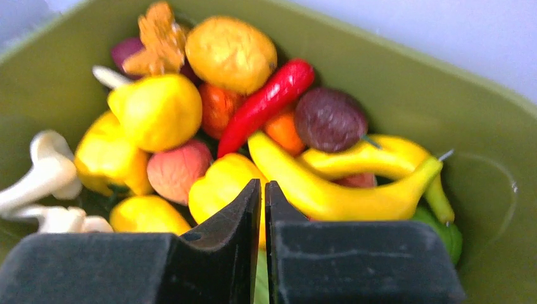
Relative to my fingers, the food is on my left.
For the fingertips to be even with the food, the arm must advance 9.3cm.
